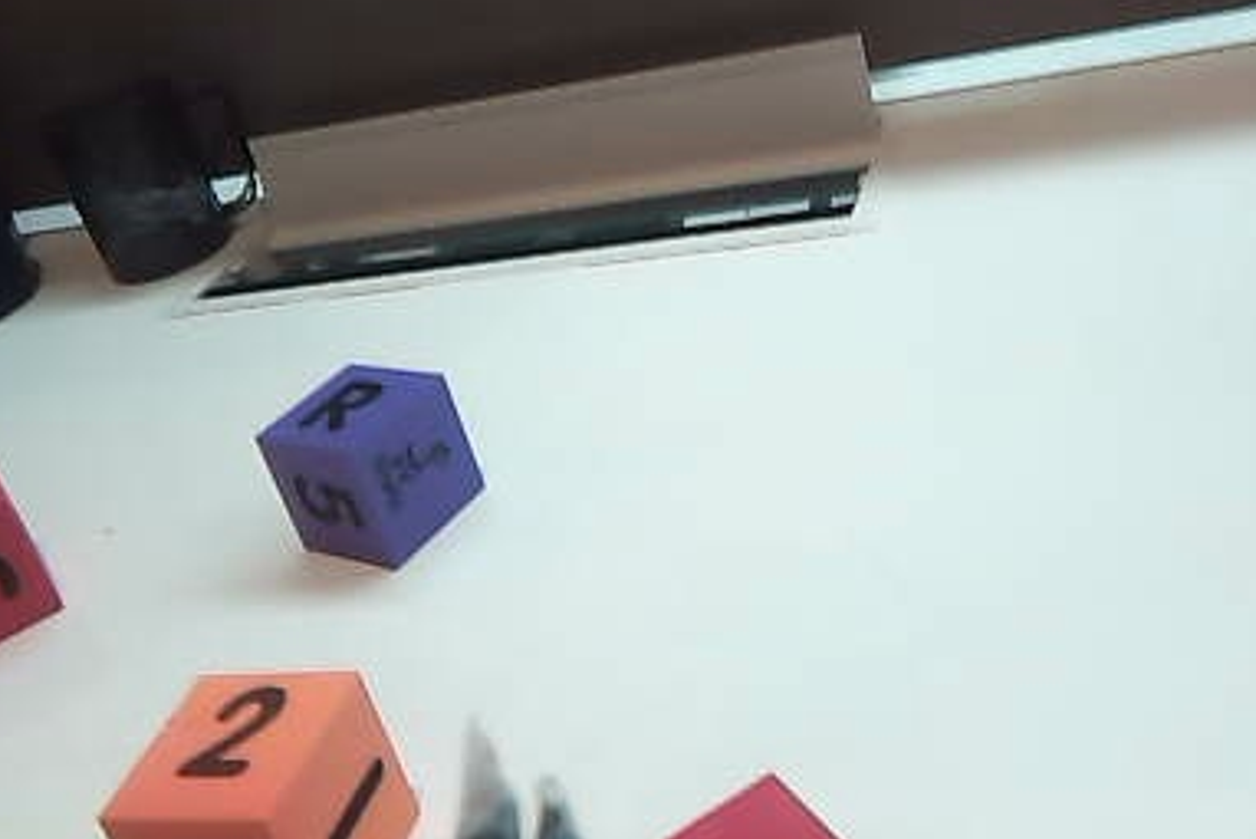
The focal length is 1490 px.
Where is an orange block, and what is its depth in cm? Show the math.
Position in the image: (261, 811)
Endpoints: (100, 820), (415, 820)
Span in pixels = 415 - 100 = 315 px
Physical span ~ 8.2 cm
Distance from the camera = focal length * physical span / span in pixels = 1490 * 8.2 / 315 = 38.8 cm
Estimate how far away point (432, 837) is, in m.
0.407
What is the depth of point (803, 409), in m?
0.551
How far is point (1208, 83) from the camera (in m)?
0.712
